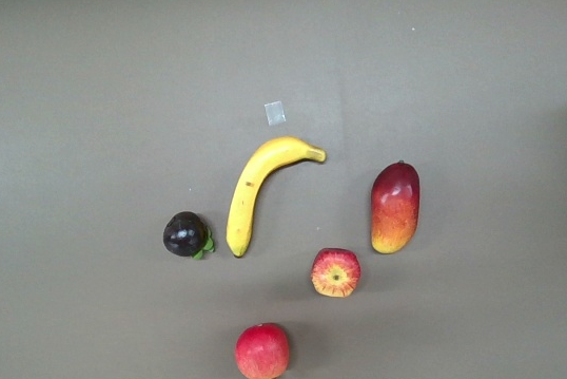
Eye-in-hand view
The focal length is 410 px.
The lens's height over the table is 0.582 metres.
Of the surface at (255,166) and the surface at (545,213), the surface at (545,213) is lower.
